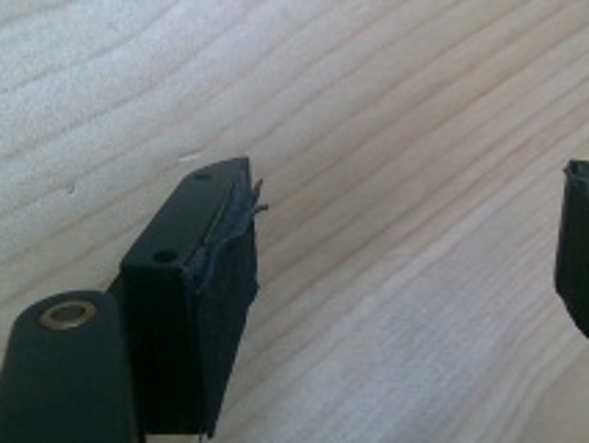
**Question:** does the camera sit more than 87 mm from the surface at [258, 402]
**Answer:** yes

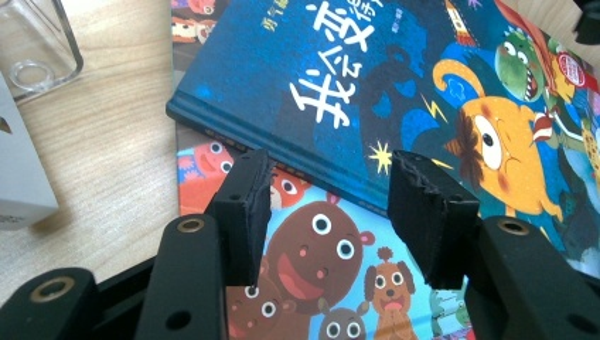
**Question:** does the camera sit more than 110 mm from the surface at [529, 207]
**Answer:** yes

